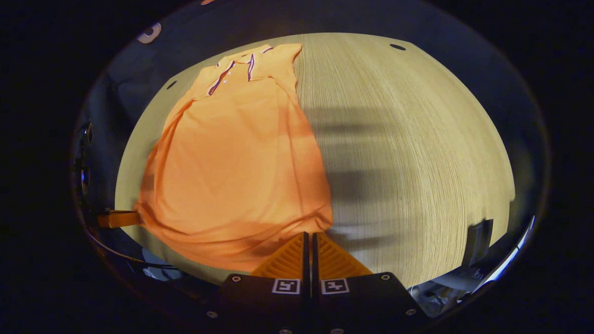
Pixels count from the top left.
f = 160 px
the surface at column 359, row 157/the surface at column 370, row 62 farther from lens:
The surface at column 370, row 62.
dist the surface at column 362, row 68 to the surface at column 371, row 191:
0.258 metres.
closest to lens, the surface at column 268, row 200 or the surface at column 281, row 64:
The surface at column 268, row 200.
camera proximity the surface at column 362, row 68 vs the surface at column 432, row 211:
The surface at column 432, row 211.
the surface at column 371, row 191 range from camera:
0.149 metres.
the surface at column 268, row 200 to the surface at column 281, row 64 dist:
0.285 metres.
